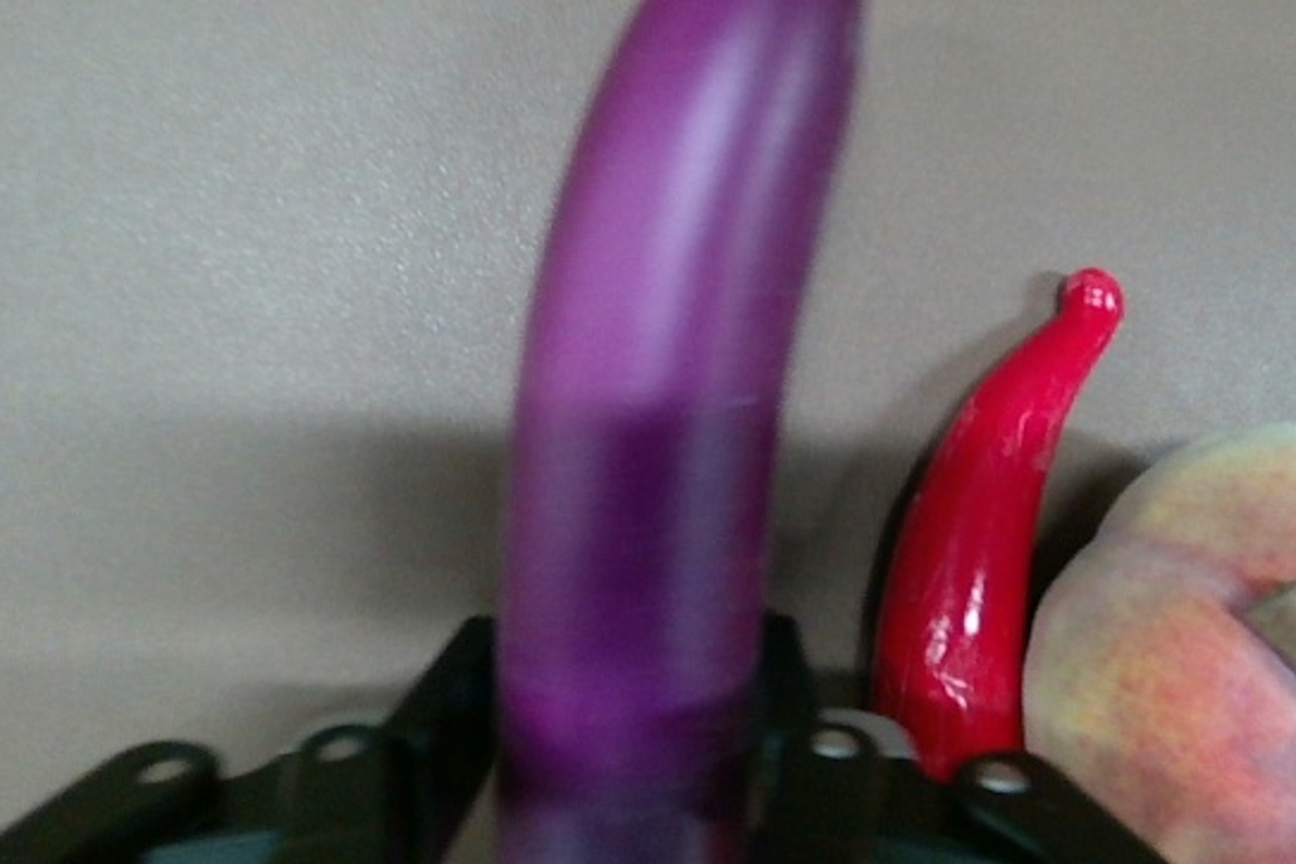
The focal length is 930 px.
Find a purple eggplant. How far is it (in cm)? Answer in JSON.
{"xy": [681, 244], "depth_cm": 11.8}
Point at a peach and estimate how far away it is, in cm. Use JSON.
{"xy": [1158, 700], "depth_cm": 11.8}
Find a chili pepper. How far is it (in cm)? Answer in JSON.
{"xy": [951, 638], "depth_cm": 14.6}
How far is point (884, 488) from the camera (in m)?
0.166
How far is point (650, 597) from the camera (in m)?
0.120
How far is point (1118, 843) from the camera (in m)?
0.096
